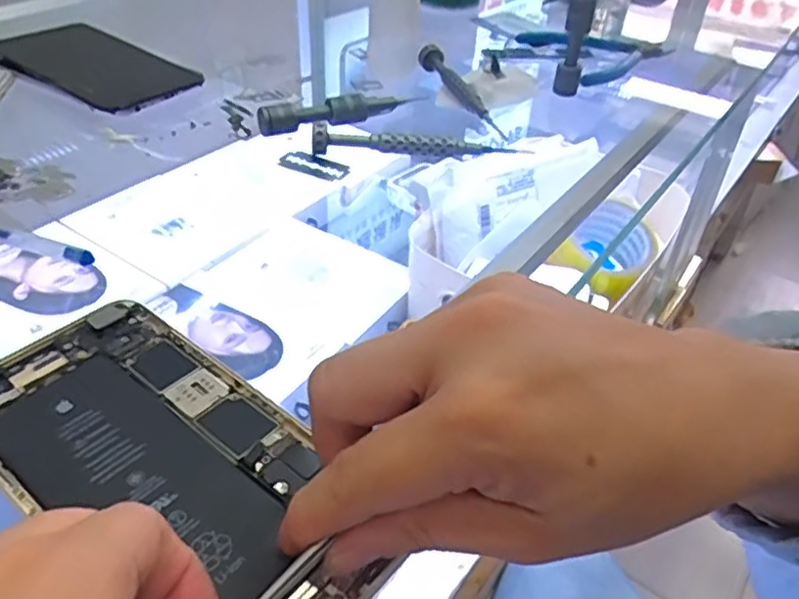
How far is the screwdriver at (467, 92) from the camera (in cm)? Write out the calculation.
Opposite edges: (423, 46), (504, 140)
Physical span parallel to the image plane ≈ 8.4 cm
Span in the image = √((504 - 423)² + (140 - 46)²) = 124 px
Focal length ≈ 670 px
Distance from the camera = focal length · physical span / span in the image = 670 · 8.4 / 124 = 45.4 cm
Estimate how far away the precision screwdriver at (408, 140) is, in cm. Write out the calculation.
Opposite edges: (311, 146), (532, 151)
Physical span parallel to the image plane ≈ 12.7 cm
Span in the image = √((532 - 311)² + (151 - 146)²) = 221 px
Distance from the camera = focal length · physical span / span in the image = 670 · 12.7 / 221 = 38.5 cm
